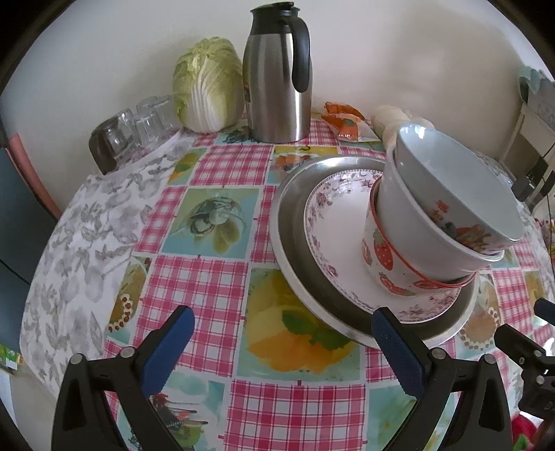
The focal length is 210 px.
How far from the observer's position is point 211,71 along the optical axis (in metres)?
0.27

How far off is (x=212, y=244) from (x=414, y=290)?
0.22 m

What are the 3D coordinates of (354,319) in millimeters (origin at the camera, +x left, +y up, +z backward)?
(-51, -53, -136)

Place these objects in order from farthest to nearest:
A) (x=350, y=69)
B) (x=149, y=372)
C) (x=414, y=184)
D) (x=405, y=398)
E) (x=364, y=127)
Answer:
(x=350, y=69), (x=364, y=127), (x=405, y=398), (x=414, y=184), (x=149, y=372)

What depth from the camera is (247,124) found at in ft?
1.40

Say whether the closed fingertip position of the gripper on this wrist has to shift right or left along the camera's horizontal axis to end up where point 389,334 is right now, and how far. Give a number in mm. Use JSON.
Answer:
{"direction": "right", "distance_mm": 51}

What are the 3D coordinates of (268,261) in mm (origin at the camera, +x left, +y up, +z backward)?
(14, -19, -235)

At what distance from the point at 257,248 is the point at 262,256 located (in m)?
0.01

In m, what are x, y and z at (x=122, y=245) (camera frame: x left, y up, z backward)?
(0.234, -0.002, -0.251)

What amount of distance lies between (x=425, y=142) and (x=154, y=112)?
1.580 ft

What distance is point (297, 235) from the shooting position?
0.586 ft

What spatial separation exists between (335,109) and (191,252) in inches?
15.91

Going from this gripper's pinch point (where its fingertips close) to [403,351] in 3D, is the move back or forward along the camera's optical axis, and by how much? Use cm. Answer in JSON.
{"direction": "back", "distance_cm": 6.2}

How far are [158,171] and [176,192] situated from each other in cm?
9.4

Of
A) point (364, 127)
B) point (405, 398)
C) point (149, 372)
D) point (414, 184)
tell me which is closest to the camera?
point (149, 372)

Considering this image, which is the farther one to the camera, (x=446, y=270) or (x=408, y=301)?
(x=408, y=301)

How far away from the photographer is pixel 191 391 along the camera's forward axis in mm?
156

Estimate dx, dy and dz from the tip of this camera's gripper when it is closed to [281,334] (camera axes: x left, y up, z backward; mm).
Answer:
(-1, -52, -60)

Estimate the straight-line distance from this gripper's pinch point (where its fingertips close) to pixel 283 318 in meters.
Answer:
0.08

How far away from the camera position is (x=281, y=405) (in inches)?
5.92

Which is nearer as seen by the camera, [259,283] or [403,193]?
[403,193]

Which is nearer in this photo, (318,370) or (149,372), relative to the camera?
(149,372)

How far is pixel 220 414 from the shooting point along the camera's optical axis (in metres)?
0.14

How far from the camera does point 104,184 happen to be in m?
0.34

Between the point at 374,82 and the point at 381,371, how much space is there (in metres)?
0.60

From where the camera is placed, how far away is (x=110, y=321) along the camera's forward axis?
0.624ft

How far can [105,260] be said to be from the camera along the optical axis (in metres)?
0.24
